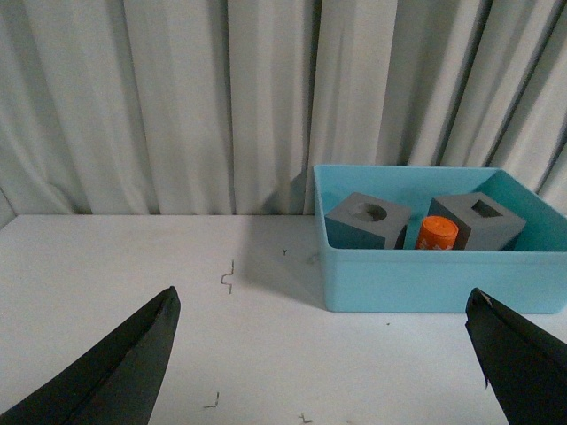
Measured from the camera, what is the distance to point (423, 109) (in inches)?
21.30

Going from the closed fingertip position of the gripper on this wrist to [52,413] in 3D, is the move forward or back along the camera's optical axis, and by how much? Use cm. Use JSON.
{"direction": "back", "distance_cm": 4.3}

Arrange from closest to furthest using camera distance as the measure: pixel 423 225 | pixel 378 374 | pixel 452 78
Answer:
pixel 378 374
pixel 423 225
pixel 452 78

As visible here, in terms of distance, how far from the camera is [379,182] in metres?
0.588

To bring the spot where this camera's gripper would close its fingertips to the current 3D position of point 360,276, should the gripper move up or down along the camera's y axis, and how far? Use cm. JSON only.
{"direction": "down", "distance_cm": 4.5}

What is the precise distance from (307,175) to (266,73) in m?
0.177

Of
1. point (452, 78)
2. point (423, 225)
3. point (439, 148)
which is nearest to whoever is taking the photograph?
point (423, 225)

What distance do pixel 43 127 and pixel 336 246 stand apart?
486mm

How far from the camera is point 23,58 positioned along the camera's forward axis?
0.492m

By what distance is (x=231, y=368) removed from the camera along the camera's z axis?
37.4 cm

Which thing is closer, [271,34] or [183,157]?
[271,34]

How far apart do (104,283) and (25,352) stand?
119 mm

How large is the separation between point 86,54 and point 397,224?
47.1cm

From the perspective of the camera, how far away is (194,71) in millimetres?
492

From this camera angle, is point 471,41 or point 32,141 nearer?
point 471,41

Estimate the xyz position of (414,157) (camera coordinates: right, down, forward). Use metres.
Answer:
(0.216, -0.100, 0.582)

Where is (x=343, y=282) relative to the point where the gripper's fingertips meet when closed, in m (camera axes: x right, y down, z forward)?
(0.060, 0.052, 0.305)

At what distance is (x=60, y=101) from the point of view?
19.83 inches

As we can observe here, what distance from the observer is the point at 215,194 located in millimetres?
616

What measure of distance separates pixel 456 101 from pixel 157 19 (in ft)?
1.471

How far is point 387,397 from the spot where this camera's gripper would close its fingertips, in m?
0.307

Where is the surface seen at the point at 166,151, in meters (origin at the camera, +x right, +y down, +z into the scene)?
(-0.186, -0.105, 0.560)

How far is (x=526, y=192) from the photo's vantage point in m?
0.516

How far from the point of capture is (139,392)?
0.260 feet

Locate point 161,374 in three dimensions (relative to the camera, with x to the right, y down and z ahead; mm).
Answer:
(-31, 40, 90)

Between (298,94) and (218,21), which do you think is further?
(298,94)
